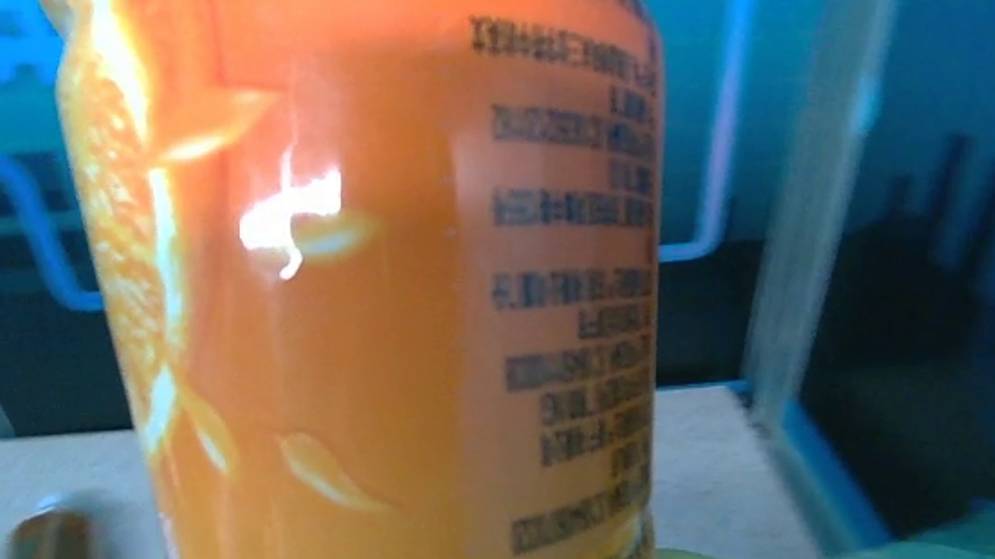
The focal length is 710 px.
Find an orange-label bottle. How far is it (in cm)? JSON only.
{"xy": [361, 107], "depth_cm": 5.2}
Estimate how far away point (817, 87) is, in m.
0.557
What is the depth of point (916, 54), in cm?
47.8
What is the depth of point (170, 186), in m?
0.055
